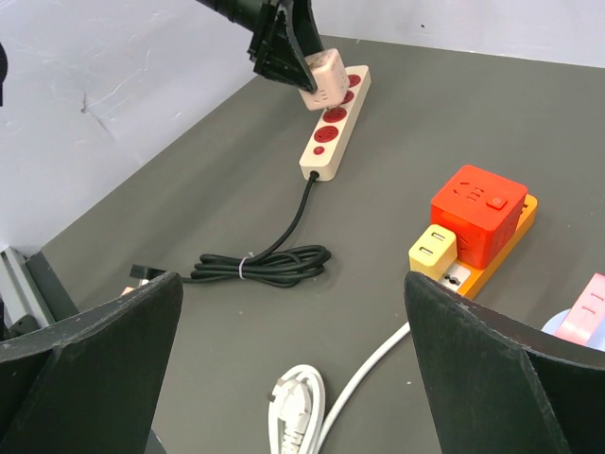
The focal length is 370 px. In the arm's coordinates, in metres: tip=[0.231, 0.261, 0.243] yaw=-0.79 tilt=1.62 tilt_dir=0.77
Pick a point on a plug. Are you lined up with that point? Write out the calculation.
Plug: at (433, 254)
Where the gripper would land if it went straight down: (371, 431)
Offset right in the picture ≈ 0.078 m
Offset up in the picture ≈ 0.111 m
Picture right, in the arm's axes = (cos(yaw), sin(yaw)) = (cos(-0.79), sin(-0.79)) = (0.704, -0.710)
Picture up, in the arm's axes = (-sin(yaw), cos(yaw)) = (0.710, 0.704)
Move = offset right * picture right + offset up * picture up = 0.078 * (0.704, -0.710) + 0.111 * (0.710, 0.704) = (0.134, 0.023) m
Goal = tip + move = (0.231, 0.261) + (0.134, 0.023) = (0.365, 0.284) m
Length of the move = sqrt(0.134^2 + 0.023^2) = 0.136 m
Lined up (within 0.02 m)? 0.136 >= 0.02, so no
